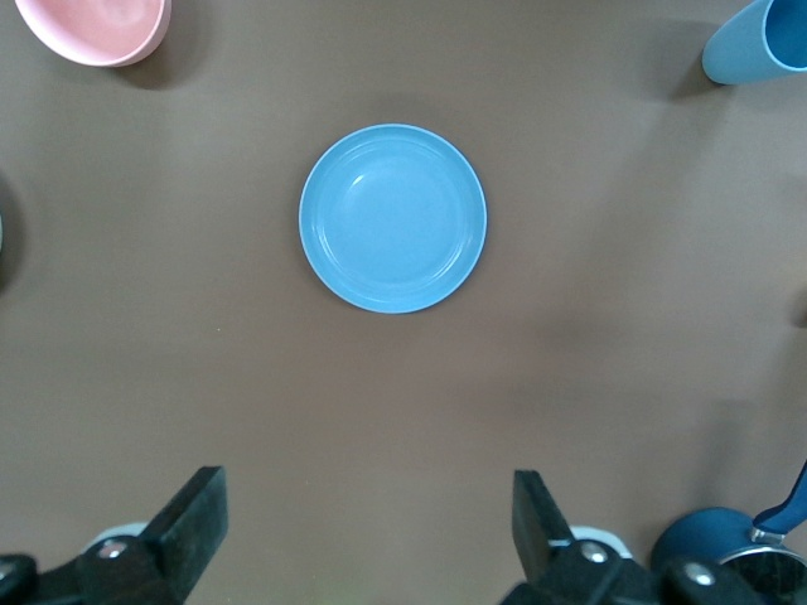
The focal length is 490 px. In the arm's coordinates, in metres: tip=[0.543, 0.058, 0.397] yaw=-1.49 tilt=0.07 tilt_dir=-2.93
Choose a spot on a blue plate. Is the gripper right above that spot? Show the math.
Blue plate: at (394, 214)
Spot straight below the gripper: (390, 292)
Gap right in the image ≈ 0.006 m
Gap up in the image ≈ 0.085 m
Image right, in the arm's axes = (cos(yaw), sin(yaw)) = (cos(-1.49), sin(-1.49)) = (0.081, -0.997)
Image up, in the arm's axes = (-sin(yaw), cos(yaw)) = (0.997, 0.081)
Move = gap right * image right + gap up * image up = 0.006 * (0.081, -0.997) + 0.085 * (0.997, 0.081) = (0.085, 0.001) m
Target = tip + move = (0.543, 0.058) + (0.085, 0.001) = (0.628, 0.059) m
Distance to move = sqrt(0.085^2 + 0.001^2) = 0.085 m
Lined up (within 0.02 m)? 0.085 >= 0.02, so no
